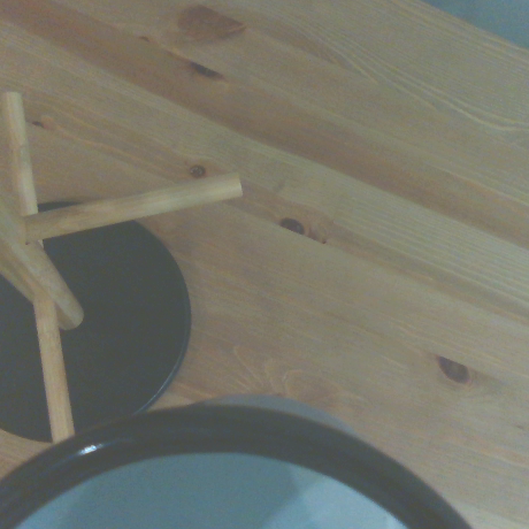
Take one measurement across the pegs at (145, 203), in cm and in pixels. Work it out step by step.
True size ≈ 8.0 cm
Edge pixels: (25, 229), (242, 183)
Apparent size = √((242 − 25)² + (229 − 183)²) = 222 px
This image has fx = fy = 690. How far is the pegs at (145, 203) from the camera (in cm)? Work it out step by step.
Distance = focal length × true size / apparent size = 690 × 8.0 / 222 = 24.9 cm
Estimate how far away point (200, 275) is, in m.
0.493
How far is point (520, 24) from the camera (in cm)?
95.0
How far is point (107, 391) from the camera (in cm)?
45.0
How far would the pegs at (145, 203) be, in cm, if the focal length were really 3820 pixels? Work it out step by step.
Distance = focal length × true size / apparent size = 3820 × 8.0 / 222 = 137.7 cm
